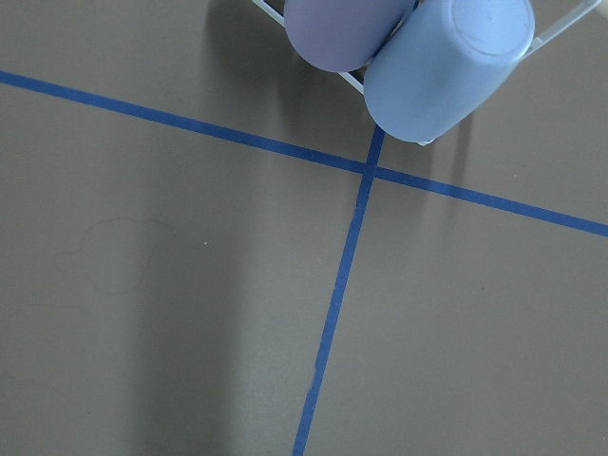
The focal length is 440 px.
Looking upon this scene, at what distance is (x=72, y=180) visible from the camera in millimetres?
380

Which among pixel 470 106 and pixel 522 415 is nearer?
pixel 470 106

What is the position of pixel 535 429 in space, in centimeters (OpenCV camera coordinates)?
(21.3, 18.7, 40.2)

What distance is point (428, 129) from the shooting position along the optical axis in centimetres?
30.2

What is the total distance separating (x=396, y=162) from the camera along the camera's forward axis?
38.8 centimetres

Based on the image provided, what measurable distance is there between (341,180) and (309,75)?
95 millimetres

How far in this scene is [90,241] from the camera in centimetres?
38.3

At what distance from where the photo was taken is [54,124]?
37.8cm

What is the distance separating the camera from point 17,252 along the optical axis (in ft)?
1.250

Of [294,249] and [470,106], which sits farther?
[294,249]

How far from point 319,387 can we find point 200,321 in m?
0.122

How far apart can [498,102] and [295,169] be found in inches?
7.45

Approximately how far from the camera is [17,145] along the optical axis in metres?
0.377

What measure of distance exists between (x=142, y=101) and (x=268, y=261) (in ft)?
0.580

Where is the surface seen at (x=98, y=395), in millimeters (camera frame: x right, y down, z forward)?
(-183, 151, 389)

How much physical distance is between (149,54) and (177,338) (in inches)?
9.81

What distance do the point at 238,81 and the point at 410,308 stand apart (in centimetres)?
25.2

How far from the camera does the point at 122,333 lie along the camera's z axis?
0.387m

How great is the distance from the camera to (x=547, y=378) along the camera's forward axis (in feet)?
1.313

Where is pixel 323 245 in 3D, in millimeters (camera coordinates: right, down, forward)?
(17, 17, 389)

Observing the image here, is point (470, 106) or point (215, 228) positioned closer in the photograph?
point (470, 106)
